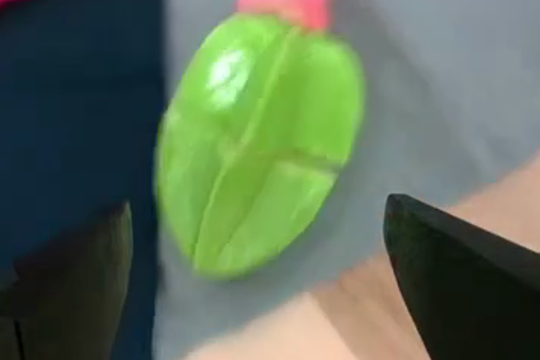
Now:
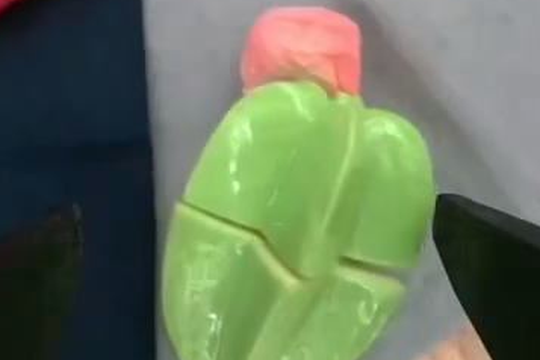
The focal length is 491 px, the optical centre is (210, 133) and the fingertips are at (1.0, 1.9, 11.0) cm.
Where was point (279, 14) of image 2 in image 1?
out of view
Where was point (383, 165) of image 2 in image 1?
[322, 83]
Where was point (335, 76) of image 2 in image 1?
[298, 16]
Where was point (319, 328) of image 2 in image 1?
[267, 208]
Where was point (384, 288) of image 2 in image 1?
[318, 178]
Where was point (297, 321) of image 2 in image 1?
[248, 197]
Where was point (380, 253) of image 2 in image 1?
[314, 147]
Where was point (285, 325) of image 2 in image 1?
[238, 198]
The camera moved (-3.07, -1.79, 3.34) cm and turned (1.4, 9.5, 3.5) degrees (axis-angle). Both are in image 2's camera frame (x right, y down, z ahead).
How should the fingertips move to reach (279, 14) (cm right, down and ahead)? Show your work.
Match in image 1: out of view, so can't triangulate
Depth by eye ~ 12.7 cm
Right of the camera = (x - centre x) * depth / focal length = (279 - 210) * 12.7 / 491 = 1.8 cm
Down from the camera = (y - centre y) * depth / focal length = (14 - 133) * 12.7 / 491 = -3.1 cm
From the fingertips = (right, down, depth) - fingertips = (1.8, -3.1, 12.7) - (1.0, 1.9, 11.0) = (0.8, -5.0, 1.7) cm
If I closed now, would that point be between the fingertips? no
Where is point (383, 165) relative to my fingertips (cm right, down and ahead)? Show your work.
Match in image 1: (322, 83)
Lens distortion: small
Corrected for the turn = (322, 83) rotated by (-1.4, -9.5, -3.5) degrees = (236, 92)
Shift in x = 236 - 383 = -147 px
Pixels from centre = 236 - 210 = 26 px
Depth = (focal length * move right - pixels from centre * move ahead) / shift = (491 * (-3.07) - 26 * 3.34) / (-147) = (-1507.37 - 86.84) / (-147) = -1594.21 / (-147) = 10.8 cm
Right of the camera = (x - centre x) * depth / focal length = (383 - 210) * 10.8 / 491 = 3.8 cm
Down from the camera = (y - centre y) * depth / focal length = (165 - 133) * 10.8 / 491 = 0.7 cm
From the fingertips = (right, down, depth) - fingertips = (3.8, 0.7, 10.8) - (1.0, 1.9, 11.0) = (2.8, -1.2, -0.2) cm
If I closed now, would that point be between the fingertips? maybe
